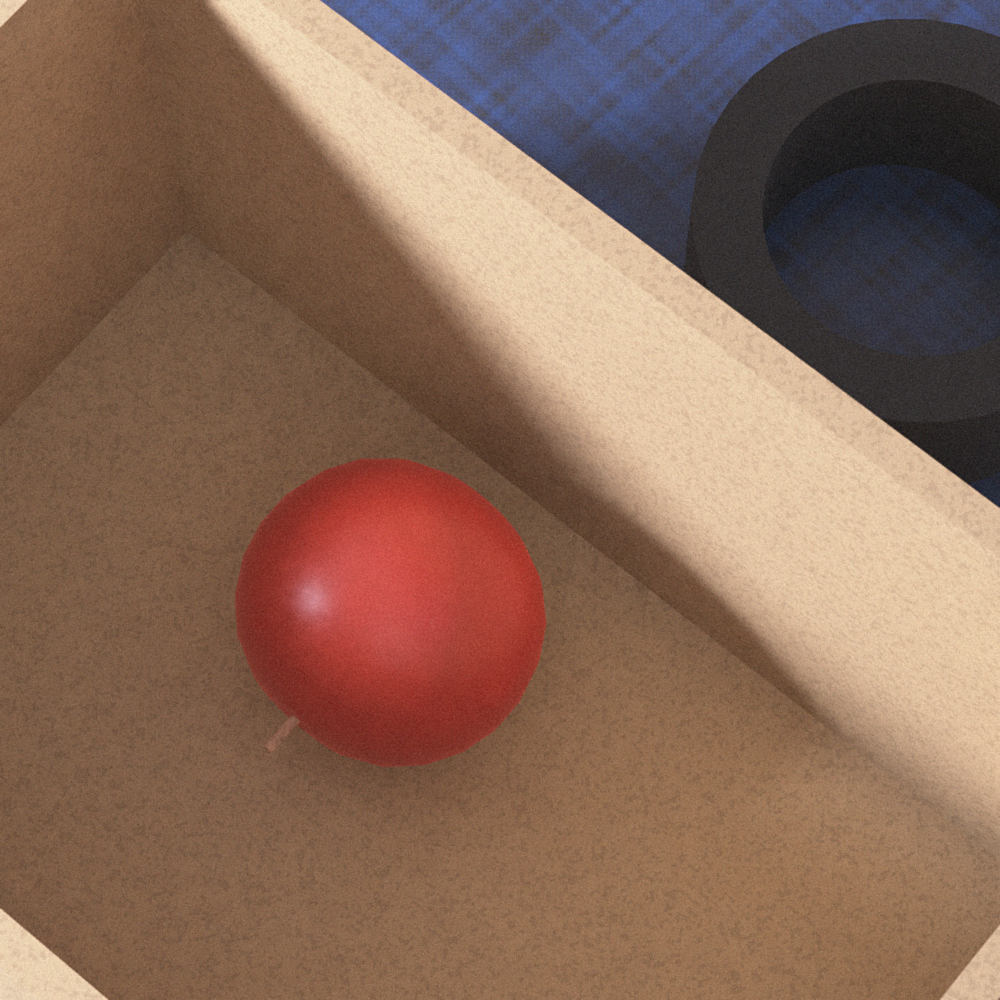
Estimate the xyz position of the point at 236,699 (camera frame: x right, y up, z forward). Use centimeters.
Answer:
(-6.5, -5.0, 87.9)

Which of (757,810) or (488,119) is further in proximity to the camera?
(488,119)

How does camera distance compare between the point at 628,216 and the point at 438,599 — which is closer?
the point at 438,599

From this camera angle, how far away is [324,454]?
0.903 m

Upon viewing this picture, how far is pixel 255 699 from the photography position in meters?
0.879

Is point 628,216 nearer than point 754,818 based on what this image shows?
No

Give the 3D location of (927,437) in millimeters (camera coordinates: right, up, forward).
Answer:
(105, 15, 867)

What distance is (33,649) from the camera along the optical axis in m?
0.884

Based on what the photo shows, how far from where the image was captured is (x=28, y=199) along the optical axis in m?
0.828

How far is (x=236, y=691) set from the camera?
2.887 feet

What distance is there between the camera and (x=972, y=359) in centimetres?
86.4

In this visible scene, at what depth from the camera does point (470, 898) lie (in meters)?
0.861

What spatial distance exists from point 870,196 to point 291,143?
186 millimetres

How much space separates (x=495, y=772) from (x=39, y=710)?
114 millimetres

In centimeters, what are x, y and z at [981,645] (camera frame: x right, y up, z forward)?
(10.4, -3.1, 76.0)

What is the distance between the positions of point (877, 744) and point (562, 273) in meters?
0.166

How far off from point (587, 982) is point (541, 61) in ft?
0.826

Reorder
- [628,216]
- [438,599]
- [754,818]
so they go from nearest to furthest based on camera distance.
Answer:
[438,599], [754,818], [628,216]

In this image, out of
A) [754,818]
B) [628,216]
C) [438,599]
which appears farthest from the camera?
[628,216]

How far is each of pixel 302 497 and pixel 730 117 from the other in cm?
15.1

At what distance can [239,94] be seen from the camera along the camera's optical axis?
81.5 cm

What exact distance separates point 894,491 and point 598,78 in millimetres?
251

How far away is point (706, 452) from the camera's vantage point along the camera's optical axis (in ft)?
2.576
